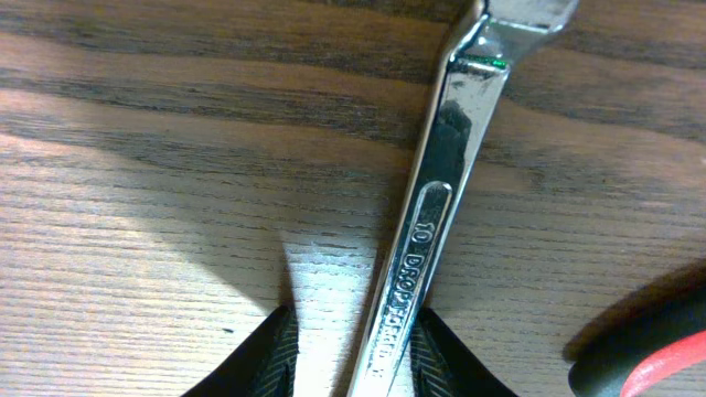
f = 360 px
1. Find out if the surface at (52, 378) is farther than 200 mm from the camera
No
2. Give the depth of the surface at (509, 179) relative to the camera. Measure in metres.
0.073 m
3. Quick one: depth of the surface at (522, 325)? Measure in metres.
0.099 m
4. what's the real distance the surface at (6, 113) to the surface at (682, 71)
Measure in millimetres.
119 mm
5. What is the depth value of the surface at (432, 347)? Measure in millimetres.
71 mm
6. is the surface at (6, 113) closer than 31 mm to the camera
No
